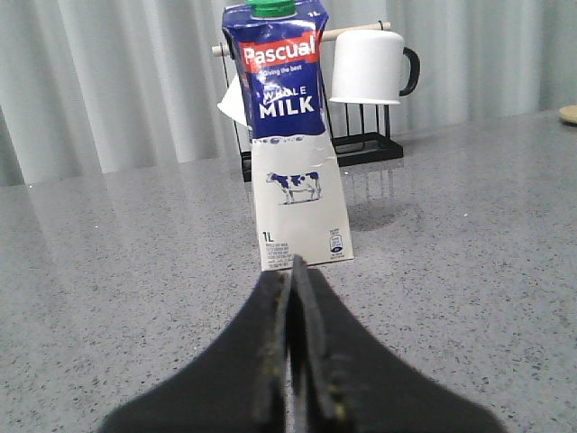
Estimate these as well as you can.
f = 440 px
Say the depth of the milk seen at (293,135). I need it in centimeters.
30.6 cm.
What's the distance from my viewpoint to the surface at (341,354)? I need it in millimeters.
70 mm.
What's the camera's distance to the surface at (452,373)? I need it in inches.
9.1 in.
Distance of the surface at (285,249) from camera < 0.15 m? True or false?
False.
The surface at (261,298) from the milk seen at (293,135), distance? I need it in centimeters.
22.4 cm.
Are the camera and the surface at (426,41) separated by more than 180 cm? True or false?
False.
